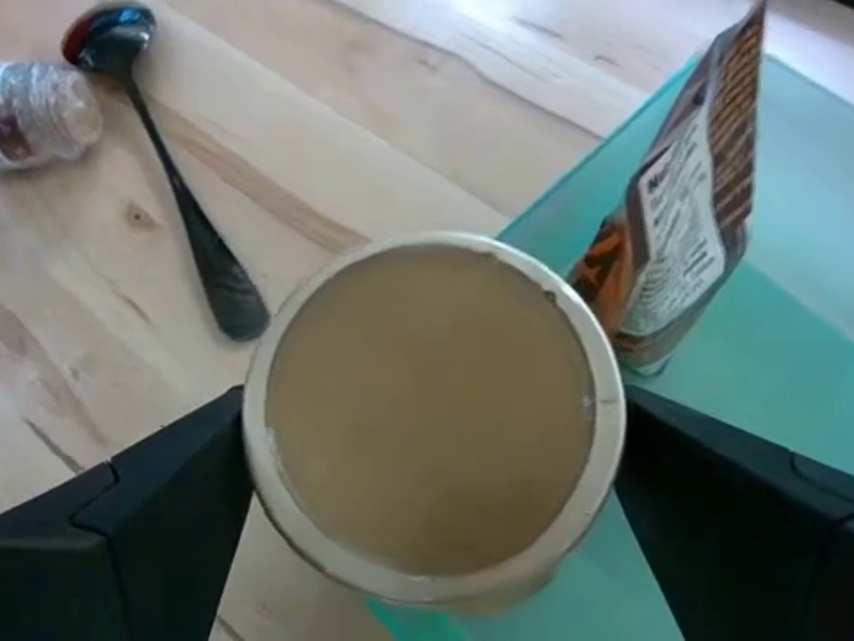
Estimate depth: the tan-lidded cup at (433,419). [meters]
0.090
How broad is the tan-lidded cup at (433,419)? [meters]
0.056
